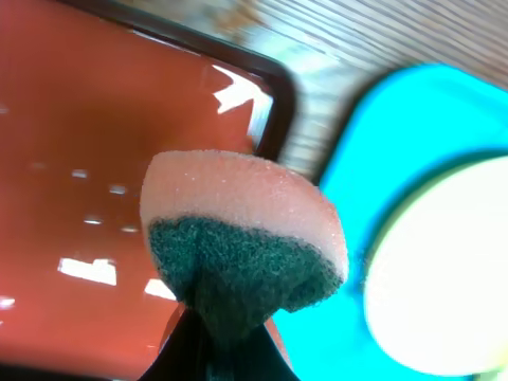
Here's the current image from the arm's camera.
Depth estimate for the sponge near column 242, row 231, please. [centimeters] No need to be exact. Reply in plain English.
The z-distance from the camera to the sponge near column 242, row 231 is 7 centimeters.

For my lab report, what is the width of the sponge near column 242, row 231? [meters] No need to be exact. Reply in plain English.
To grasp the sponge near column 242, row 231, the gripper must open about 0.04 meters.

